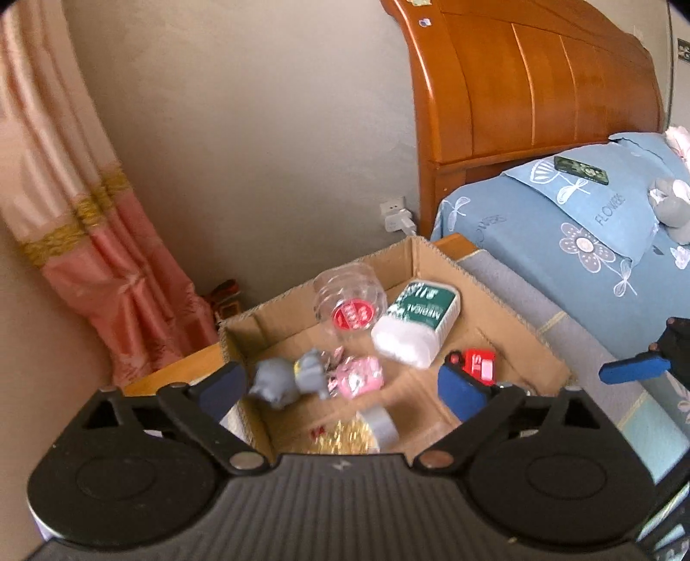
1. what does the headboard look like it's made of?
it looks like it's made of polished wood.
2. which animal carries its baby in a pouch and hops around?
a kangaroo
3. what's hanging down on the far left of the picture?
a curtain
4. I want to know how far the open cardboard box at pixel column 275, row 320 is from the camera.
Roughly 0.348m from the viewpoint.
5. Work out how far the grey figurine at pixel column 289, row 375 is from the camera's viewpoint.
Roughly 0.281m from the viewpoint.
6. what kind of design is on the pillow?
it has white flower shapes and some lettering on it.
